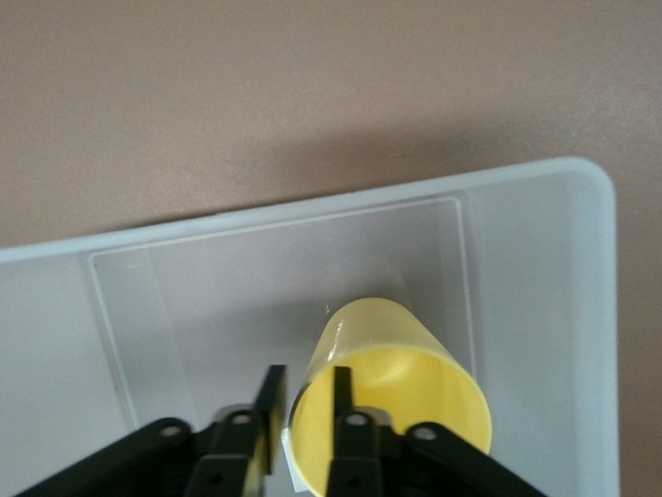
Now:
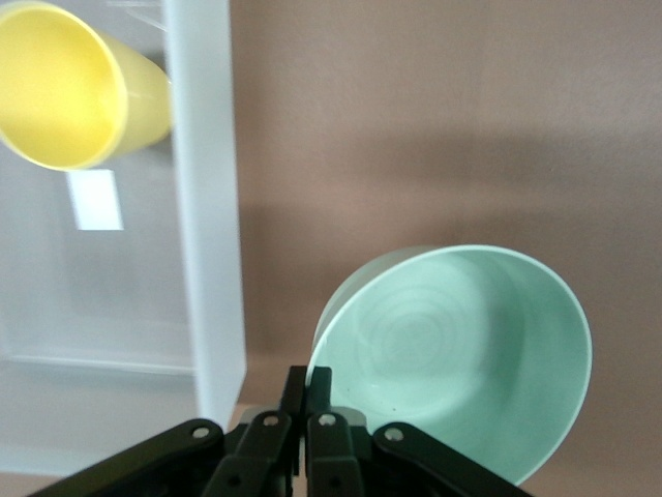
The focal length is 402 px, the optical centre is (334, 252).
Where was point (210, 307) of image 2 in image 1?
out of view
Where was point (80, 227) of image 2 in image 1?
[298, 488]
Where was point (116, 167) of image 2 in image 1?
hidden
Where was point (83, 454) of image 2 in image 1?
out of view
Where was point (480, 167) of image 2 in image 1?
out of view
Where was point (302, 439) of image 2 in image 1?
on the gripper
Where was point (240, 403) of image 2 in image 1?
out of view
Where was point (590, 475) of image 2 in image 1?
out of view
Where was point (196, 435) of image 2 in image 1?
on the gripper
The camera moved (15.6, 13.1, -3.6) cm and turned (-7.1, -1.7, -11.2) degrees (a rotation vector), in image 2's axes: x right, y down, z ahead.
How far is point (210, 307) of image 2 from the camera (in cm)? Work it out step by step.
Same point in image 1: out of view, so can't triangulate
Estimated depth ≈ 23.3 cm
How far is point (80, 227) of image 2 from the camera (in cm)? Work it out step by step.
Same point in image 1: (298, 488)
Lens distortion: small
Corrected for the turn = (298, 488) rotated by (7.1, 1.7, 11.2) degrees = (274, 415)
Shift in x = 274 - 80 = 194 px
Pixels from centre = 274 - 334 = -60 px
Depth = (focal length · move right - pixels from centre · move ahead) / shift = (402 · 15.6 - (-60) · (-3.6)) / 194 = (6271.2 - 216) / 194 = 6055.2 / 194 = 31.2 cm
